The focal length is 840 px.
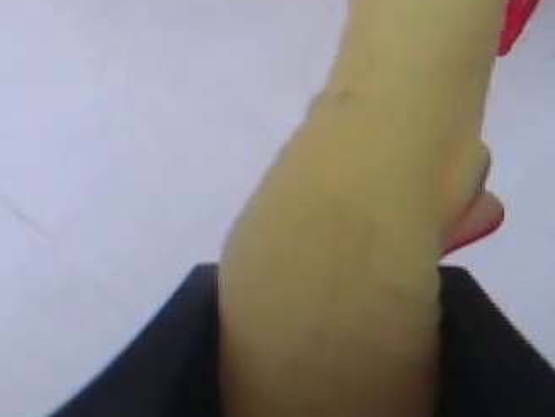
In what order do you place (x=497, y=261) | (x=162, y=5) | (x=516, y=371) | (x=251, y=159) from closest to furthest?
(x=516, y=371)
(x=162, y=5)
(x=251, y=159)
(x=497, y=261)

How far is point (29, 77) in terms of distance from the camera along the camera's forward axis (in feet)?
0.70

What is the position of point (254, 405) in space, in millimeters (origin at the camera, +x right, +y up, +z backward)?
(-2, -22, -97)

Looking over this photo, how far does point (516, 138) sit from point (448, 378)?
15.4 cm

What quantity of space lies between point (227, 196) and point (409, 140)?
13.7 centimetres

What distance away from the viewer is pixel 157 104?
0.725 ft

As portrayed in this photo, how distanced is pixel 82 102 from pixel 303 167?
131mm

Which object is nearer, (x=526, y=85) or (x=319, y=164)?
(x=319, y=164)

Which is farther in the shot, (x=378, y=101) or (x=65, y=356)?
(x=65, y=356)

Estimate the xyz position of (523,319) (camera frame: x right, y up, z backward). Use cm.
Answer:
(7.6, -3.4, -26.3)

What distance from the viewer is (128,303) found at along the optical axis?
247 millimetres

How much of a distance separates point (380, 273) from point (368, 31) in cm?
3.1

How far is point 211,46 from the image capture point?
0.21m

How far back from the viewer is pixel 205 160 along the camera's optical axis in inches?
9.04

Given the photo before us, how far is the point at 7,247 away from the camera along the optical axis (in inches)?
9.27

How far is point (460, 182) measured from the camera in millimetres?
107

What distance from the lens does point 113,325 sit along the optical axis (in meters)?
0.25

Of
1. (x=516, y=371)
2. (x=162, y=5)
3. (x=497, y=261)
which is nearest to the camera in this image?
(x=516, y=371)

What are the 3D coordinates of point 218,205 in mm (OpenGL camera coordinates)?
(-16, 1, -236)

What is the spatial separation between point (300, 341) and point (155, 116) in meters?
0.14

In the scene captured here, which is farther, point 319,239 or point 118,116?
point 118,116

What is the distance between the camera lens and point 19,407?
0.849 feet

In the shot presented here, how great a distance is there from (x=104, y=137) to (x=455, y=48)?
0.455ft
